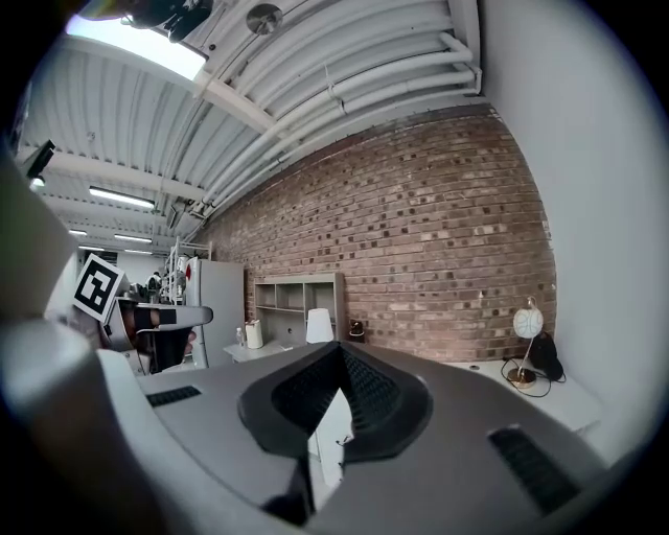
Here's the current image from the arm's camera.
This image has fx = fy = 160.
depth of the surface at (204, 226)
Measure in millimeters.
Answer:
2925 mm.
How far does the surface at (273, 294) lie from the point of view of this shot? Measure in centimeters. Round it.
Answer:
141 cm.
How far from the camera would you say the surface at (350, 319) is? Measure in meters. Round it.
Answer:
1.07 m.
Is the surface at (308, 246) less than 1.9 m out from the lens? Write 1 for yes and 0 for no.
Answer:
1
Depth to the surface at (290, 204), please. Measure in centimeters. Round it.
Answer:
146 cm.
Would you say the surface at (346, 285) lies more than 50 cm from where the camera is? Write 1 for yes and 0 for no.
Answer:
1
